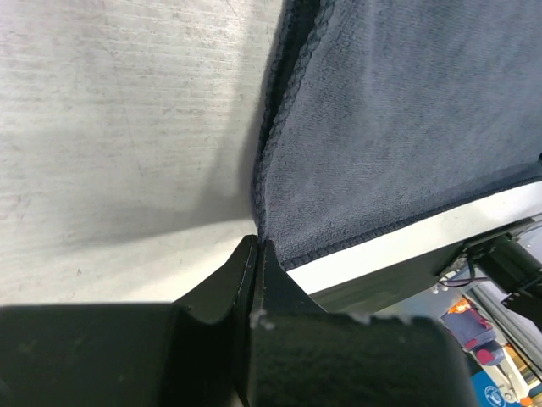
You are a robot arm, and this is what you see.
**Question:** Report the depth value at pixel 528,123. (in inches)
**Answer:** The camera is 8.9 inches from pixel 528,123.

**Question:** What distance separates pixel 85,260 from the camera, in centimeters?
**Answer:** Approximately 13.2 centimeters.

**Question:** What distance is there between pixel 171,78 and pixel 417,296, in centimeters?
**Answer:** Around 52.6 centimeters.

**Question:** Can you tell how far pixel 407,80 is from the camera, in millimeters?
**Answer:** The camera is 138 millimeters from pixel 407,80.

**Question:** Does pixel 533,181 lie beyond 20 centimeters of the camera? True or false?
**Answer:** true

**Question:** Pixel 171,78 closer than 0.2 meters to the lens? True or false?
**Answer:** true

